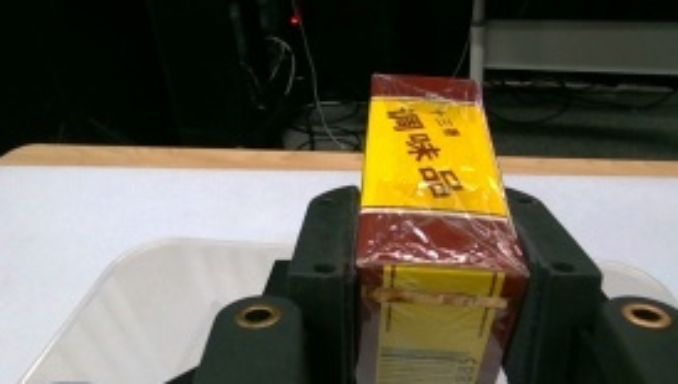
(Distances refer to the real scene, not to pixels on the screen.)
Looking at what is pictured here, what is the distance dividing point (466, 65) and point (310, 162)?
1.439 meters

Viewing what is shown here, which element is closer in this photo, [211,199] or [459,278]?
[459,278]

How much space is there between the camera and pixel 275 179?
0.463 meters

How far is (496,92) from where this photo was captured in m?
2.078

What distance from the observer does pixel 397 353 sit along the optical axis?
8.4cm

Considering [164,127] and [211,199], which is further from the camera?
[164,127]

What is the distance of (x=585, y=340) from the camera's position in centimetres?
7.1

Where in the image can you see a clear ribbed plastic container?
(157, 296)

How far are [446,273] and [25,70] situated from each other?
1411mm

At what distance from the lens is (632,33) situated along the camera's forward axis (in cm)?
152.6

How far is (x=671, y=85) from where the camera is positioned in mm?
1821

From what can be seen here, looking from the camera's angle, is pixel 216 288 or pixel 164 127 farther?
pixel 164 127

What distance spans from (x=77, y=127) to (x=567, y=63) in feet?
4.575

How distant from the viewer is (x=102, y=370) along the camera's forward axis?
0.766 feet

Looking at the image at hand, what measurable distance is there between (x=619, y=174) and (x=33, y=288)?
0.450m

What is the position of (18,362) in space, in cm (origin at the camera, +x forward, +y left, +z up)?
(33.1, 19.2, -10.3)

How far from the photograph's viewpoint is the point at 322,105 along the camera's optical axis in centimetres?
206.3

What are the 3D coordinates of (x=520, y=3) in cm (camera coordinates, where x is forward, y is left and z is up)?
(164.7, -56.5, 58.1)
